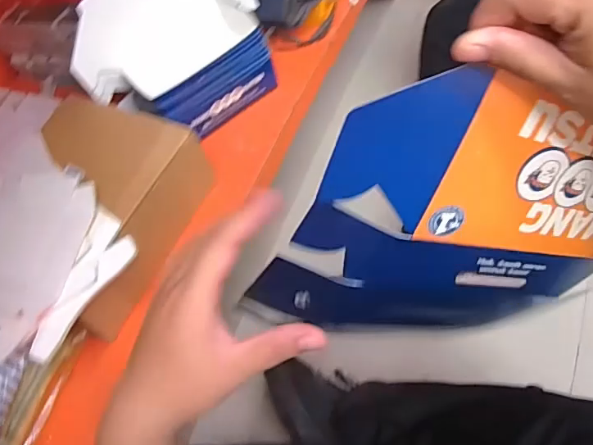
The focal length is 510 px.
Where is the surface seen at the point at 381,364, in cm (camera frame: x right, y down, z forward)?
(12.0, 20.6, 70.4)

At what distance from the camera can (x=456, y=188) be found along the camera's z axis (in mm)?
241

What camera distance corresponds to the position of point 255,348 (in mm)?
254

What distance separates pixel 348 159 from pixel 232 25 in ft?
1.859

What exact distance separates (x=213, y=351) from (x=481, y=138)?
0.170m

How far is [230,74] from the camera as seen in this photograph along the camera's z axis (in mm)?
683

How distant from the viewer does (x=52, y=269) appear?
1.677 feet

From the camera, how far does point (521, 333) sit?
0.684m

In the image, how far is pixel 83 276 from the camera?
19.73 inches

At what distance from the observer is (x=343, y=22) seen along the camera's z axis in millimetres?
818

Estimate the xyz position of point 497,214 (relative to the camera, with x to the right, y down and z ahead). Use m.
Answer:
(0.108, -0.004, 0.259)

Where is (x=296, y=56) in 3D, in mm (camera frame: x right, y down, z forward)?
(-4, -261, 770)

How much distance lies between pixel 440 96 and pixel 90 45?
598 millimetres

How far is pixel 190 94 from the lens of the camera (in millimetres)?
660

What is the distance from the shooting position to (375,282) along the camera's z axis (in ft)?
1.039

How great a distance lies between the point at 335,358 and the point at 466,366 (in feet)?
0.623
